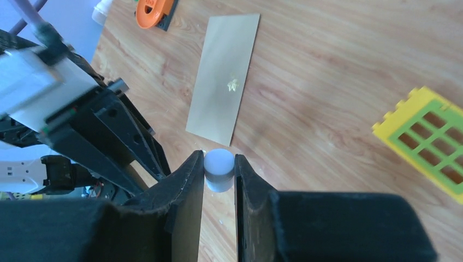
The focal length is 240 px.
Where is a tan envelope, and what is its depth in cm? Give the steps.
Position in the image: (224, 103)
Endpoints: (207, 139), (235, 15)
Apparent span = sqrt((235 - 207)^2 + (139 - 15)^2) = 127 px
Real span ≈ 22.1 cm
Depth = focal length * real span / apparent span = 240 * 22.1 / 127 = 41.8 cm
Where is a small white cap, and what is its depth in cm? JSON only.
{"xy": [219, 169], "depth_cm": 14.0}
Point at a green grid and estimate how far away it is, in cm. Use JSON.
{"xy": [431, 142], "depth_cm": 22.2}
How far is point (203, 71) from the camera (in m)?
0.44
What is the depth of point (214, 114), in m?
0.42
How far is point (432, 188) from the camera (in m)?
0.25
